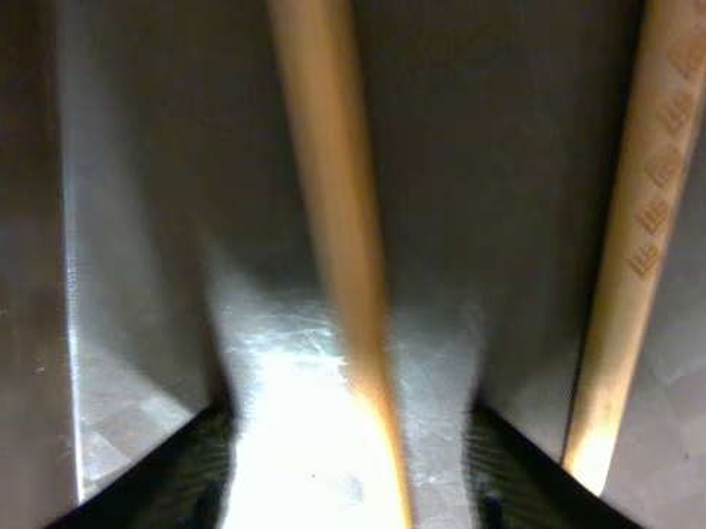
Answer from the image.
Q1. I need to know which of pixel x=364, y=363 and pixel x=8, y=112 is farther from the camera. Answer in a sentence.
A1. I'd go with pixel x=364, y=363.

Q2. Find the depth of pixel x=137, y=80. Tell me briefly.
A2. Around 2.5in.

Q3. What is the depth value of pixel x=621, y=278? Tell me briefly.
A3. Estimated at 3.1in.

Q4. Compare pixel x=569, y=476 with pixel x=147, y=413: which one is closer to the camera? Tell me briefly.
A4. Looks like pixel x=569, y=476.

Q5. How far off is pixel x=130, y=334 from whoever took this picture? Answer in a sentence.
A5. I'd estimate 3.4in.

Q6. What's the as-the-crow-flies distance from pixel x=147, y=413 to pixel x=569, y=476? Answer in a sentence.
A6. That's roughly 3.0in.

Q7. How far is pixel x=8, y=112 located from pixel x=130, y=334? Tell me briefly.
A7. Close to 1.6in.

